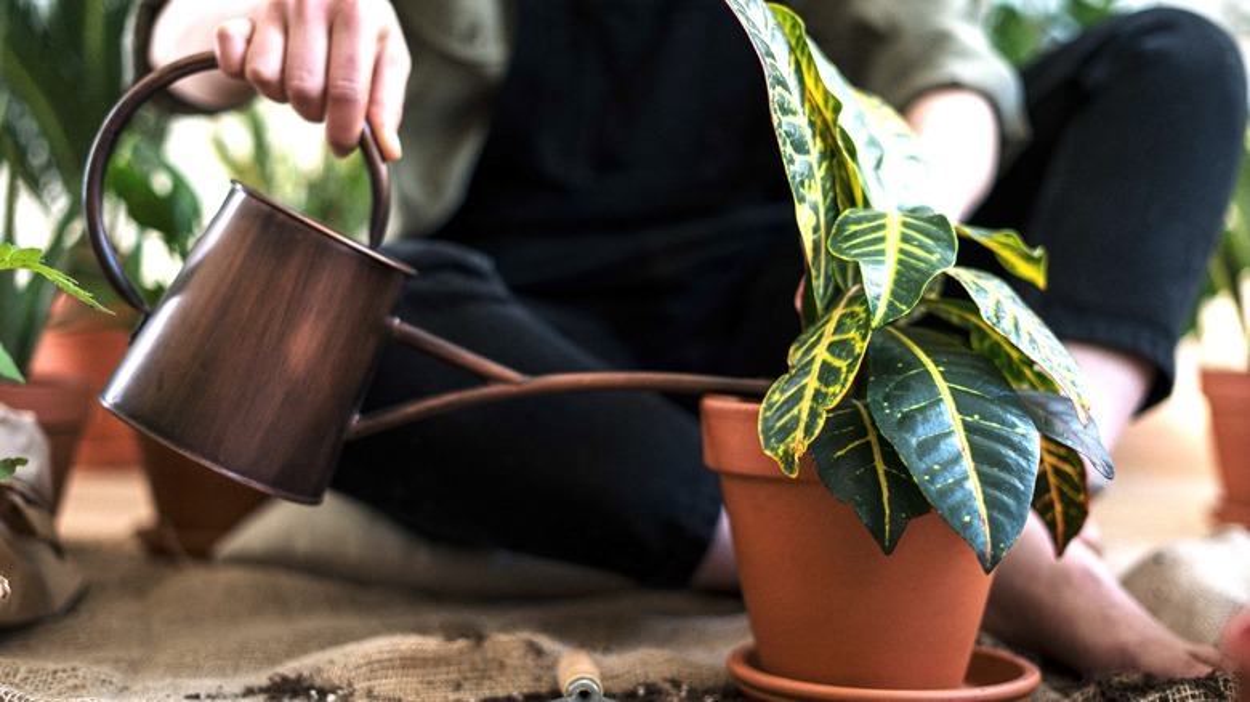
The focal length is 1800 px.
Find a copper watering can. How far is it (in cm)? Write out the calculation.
Pixel: (286, 337)
Opposite edges: (103, 270), (762, 390)
Apparent size = √((762 − 103)² + (390 − 270)²) = 670 px
True size ≈ 32.0 cm
Distance from the camera = focal length × true size ÷ apparent size = 1800 × 32.0 ÷ 670 = 86.0 cm
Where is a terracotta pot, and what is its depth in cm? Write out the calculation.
Pixel: (840, 576)
Opposite edges: (702, 419), (962, 681)
Apparent size = √((962 − 702)² + (681 − 419)²) = 369 px
True size ≈ 17.5 cm
Distance from the camera = focal length × true size ÷ apparent size = 1800 × 17.5 ÷ 369 = 85.4 cm
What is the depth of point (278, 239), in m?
0.863
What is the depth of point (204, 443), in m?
0.846
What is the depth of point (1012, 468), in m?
0.776
